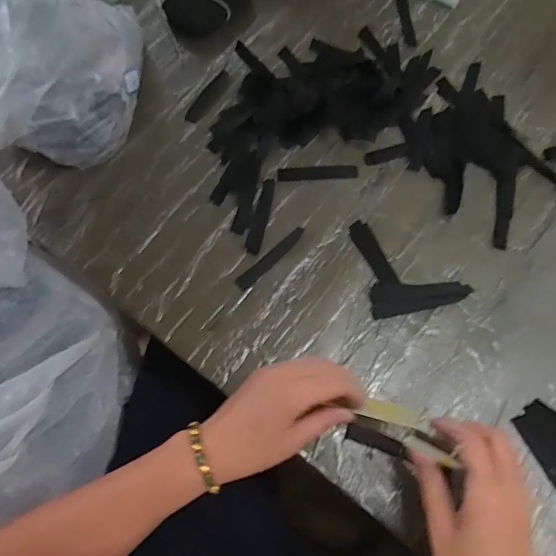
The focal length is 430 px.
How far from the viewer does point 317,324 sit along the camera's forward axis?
16.78 inches

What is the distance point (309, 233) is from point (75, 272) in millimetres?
254

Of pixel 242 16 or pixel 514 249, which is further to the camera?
pixel 242 16

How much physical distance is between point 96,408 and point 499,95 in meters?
0.587

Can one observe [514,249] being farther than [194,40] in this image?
No

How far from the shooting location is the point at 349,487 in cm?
36.9

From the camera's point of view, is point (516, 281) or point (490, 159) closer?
point (516, 281)

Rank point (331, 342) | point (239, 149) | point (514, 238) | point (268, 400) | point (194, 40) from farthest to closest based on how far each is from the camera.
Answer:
1. point (194, 40)
2. point (239, 149)
3. point (514, 238)
4. point (331, 342)
5. point (268, 400)

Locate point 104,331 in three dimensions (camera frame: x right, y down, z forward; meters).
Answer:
(-0.191, 0.059, 0.476)

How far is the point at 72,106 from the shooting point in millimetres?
478

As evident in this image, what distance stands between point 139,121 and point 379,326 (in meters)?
0.369

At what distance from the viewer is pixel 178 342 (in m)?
0.423

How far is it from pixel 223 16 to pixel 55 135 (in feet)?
0.930

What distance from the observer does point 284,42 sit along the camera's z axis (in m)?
0.571

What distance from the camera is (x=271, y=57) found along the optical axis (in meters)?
0.562

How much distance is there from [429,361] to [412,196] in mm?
184

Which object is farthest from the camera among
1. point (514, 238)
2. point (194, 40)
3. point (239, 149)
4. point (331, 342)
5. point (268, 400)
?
point (194, 40)

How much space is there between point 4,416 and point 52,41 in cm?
38.7

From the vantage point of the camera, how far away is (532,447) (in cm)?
37.6

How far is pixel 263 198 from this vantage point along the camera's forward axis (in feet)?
1.598

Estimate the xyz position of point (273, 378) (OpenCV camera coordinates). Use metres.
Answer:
(-0.003, 0.077, 0.332)

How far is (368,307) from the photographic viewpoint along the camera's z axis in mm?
432

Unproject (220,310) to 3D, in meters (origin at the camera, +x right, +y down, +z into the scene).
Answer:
(-0.058, 0.033, 0.436)
